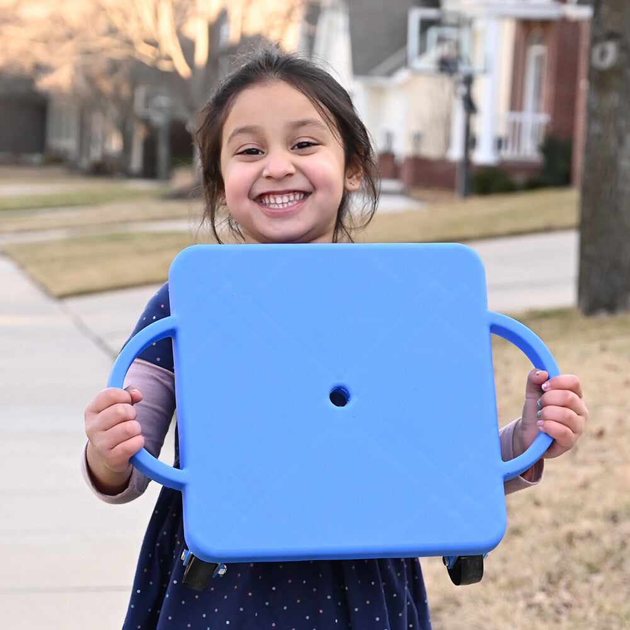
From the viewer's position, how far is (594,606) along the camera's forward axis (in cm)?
297

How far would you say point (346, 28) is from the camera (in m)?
29.9

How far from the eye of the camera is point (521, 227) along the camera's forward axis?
12.0 m

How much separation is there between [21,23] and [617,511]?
75.5 feet

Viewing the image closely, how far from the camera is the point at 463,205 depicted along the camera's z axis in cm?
1456

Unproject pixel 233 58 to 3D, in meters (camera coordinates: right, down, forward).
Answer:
(-0.20, -0.62, 2.39)

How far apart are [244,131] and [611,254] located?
5.45 meters

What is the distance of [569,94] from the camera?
19.8 m

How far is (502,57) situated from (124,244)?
1057 centimetres

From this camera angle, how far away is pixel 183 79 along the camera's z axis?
2292cm

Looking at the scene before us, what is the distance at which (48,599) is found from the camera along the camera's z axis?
3223 mm

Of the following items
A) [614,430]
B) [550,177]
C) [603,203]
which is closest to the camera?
[614,430]

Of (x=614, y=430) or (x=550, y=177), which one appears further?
(x=550, y=177)

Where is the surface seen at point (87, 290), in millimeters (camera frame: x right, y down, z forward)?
(-2220, -237, 9688)

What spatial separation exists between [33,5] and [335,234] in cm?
2252

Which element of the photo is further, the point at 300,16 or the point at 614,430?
the point at 300,16

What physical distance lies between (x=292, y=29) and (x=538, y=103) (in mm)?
7363

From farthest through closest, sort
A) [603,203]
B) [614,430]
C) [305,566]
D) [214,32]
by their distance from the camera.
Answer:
[214,32], [603,203], [614,430], [305,566]

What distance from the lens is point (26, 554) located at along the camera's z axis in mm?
3568

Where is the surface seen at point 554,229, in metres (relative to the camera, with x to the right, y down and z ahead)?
(2.91, -1.04, 12.05)

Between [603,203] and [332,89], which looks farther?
[603,203]

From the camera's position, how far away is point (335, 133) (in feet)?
6.40

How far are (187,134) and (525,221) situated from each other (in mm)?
30148
